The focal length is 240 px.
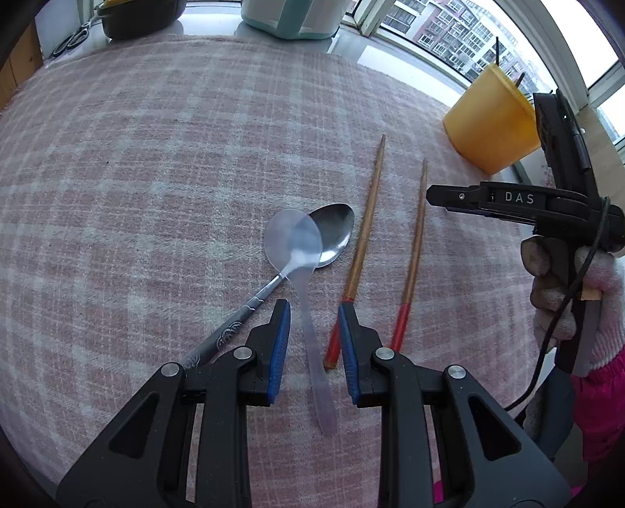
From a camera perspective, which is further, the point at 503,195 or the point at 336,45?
the point at 336,45

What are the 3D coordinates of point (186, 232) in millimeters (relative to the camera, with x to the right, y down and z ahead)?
(-80, -9, 137)

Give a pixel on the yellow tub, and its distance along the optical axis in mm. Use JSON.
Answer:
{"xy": [488, 133], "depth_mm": 235}

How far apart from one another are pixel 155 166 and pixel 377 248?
0.588 feet

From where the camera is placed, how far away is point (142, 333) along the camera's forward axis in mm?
108

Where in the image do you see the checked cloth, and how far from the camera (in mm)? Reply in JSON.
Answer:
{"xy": [156, 164], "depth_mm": 142}

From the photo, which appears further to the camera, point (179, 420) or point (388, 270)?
point (388, 270)

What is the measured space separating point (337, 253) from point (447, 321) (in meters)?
0.121

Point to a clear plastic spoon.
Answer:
(301, 270)

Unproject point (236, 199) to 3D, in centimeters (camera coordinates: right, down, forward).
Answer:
(-5.2, -3.2, 15.5)

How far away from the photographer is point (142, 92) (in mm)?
155

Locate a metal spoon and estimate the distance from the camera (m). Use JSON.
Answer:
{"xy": [328, 235], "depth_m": 0.163}

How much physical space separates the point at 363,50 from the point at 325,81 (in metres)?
0.202

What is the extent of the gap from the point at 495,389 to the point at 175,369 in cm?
30.7

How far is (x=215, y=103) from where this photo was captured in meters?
0.176

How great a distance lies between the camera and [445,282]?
195 millimetres

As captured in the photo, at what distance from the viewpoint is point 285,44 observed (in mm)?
248

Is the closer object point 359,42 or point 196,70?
point 196,70

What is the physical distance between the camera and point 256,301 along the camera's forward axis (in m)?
0.136

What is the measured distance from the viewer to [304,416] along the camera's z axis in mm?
123

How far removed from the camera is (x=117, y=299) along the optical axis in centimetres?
10.8
